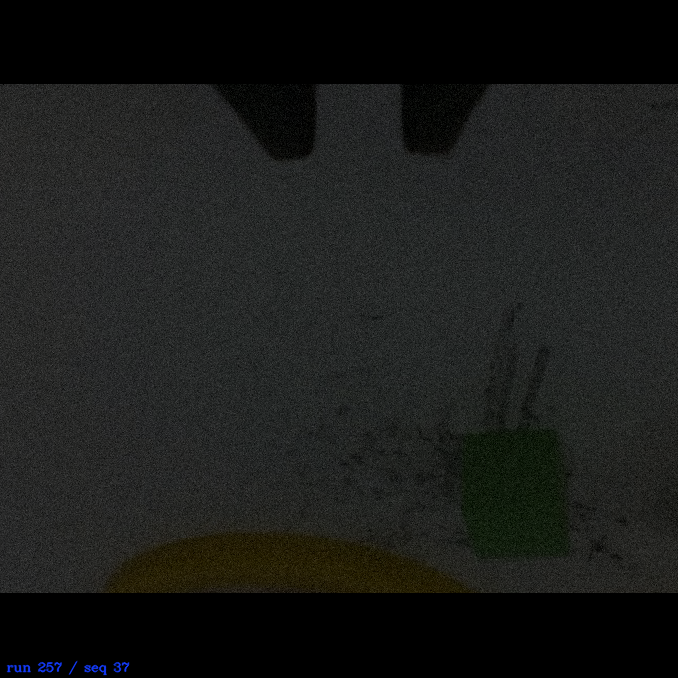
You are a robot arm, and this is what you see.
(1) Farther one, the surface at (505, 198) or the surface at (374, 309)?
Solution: the surface at (374, 309)
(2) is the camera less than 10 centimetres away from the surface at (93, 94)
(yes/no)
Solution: no
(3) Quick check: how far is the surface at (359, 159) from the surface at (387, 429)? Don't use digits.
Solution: twelve centimetres
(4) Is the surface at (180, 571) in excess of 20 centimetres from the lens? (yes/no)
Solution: yes
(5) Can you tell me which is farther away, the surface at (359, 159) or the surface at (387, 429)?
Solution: the surface at (387, 429)
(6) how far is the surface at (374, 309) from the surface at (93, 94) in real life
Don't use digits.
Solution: eleven centimetres
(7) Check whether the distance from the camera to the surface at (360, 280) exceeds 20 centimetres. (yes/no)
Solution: yes
